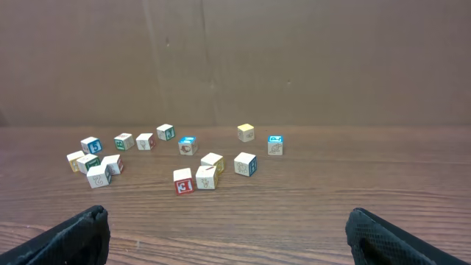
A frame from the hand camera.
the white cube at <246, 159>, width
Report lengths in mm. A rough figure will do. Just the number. 40
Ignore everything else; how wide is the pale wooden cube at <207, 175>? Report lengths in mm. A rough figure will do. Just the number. 36
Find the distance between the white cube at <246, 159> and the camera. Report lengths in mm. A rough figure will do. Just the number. 433
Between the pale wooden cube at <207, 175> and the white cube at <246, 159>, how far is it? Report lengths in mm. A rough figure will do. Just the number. 79
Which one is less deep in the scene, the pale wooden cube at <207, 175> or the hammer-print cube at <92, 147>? pale wooden cube
